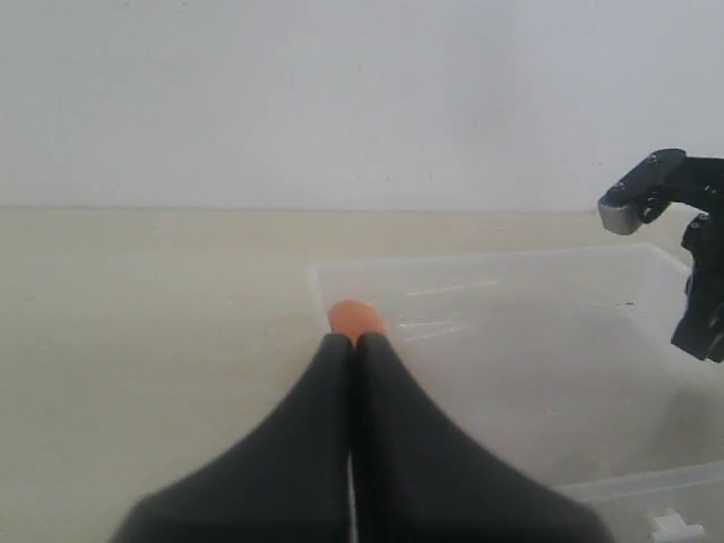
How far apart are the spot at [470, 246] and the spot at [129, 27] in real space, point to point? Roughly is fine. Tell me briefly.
About 17 inches apart.
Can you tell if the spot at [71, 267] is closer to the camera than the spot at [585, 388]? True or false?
False.
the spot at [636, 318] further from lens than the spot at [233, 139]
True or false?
False.
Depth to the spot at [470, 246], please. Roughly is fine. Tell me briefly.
The depth is 24 inches.
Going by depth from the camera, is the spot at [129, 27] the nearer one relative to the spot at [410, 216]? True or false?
True.
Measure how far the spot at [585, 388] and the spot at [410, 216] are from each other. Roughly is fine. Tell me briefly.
Looks like 13 inches.
